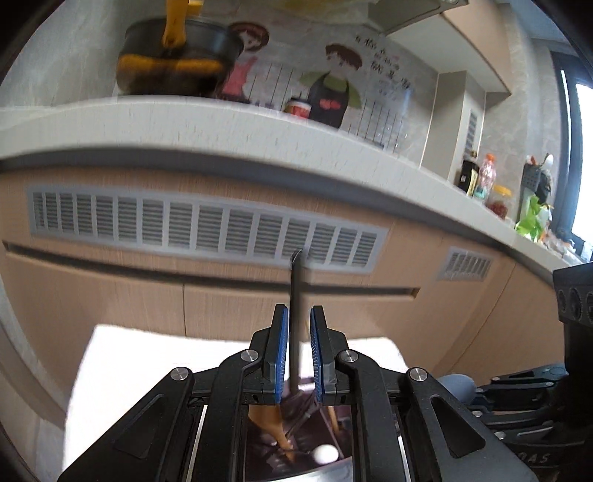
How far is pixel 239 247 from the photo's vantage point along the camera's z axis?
0.942 ft

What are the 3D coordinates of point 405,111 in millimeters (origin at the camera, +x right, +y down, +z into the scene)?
(493, -630, 809)

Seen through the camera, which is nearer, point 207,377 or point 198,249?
point 207,377

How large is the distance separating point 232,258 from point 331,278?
153 millimetres

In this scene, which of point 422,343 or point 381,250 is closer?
point 381,250

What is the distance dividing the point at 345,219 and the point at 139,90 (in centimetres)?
48.5

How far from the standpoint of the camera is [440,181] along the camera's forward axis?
29.7cm

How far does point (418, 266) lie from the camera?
39.7 cm

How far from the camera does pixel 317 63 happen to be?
0.646 metres

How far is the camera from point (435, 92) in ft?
2.580

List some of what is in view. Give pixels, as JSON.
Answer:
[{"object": "spoon", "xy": [295, 297]}]

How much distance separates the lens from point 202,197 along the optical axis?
0.247 metres

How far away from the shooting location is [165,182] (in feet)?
0.742

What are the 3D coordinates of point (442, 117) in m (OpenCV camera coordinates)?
(0.689, -0.630, 0.781)

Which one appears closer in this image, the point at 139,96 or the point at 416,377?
the point at 416,377

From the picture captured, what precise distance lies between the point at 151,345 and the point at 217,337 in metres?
0.112

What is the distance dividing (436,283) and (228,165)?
0.471m

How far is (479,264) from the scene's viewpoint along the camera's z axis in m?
0.481
